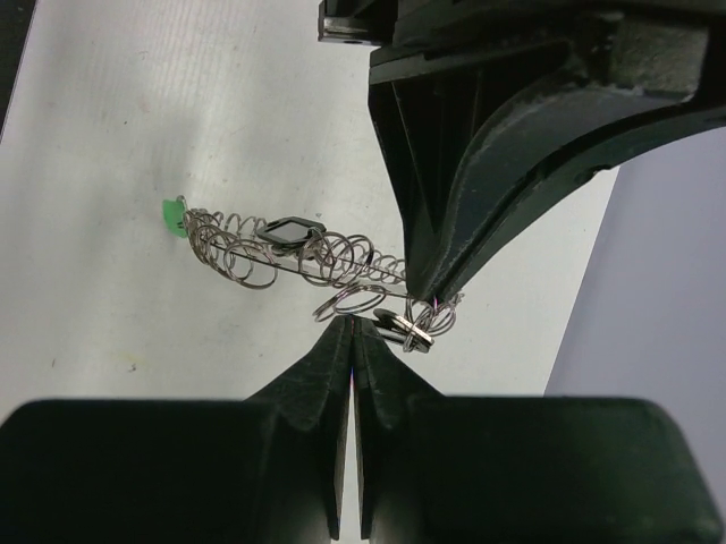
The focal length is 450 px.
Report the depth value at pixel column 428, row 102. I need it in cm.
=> From the lens, pixel column 428, row 102 is about 12.8 cm away.
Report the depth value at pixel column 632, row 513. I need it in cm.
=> From the viewpoint of this photo, pixel column 632, row 513 is 2.9 cm away.
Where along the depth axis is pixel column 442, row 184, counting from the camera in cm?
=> From the viewpoint of this photo, pixel column 442, row 184 is 13.1 cm away.
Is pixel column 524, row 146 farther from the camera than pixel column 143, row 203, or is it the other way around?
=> Checking pixel column 524, row 146 against pixel column 143, row 203, the farther from the camera turns out to be pixel column 143, row 203.
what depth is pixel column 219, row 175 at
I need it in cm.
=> The depth of pixel column 219, row 175 is 33.5 cm.
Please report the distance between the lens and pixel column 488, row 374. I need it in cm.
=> The camera is separated from pixel column 488, row 374 by 59.2 cm.
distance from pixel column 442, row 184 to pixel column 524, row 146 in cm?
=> Pixel column 442, row 184 and pixel column 524, row 146 are 4.1 cm apart.
